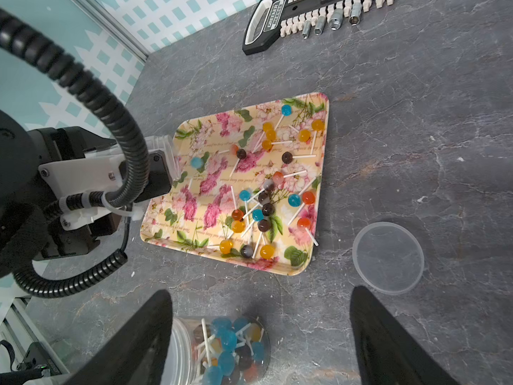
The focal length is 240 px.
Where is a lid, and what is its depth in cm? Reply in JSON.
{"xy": [388, 250], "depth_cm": 21.4}
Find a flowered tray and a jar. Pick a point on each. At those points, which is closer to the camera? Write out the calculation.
Flowered tray: pixel (186, 222), depth ~ 36.3 cm
Jar: pixel (238, 366), depth ~ 19.5 cm
Compare the depths: 19.5 < 36.3
Answer: jar
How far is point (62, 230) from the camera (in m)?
0.200
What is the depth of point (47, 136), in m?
0.186
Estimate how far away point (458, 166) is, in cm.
21.2
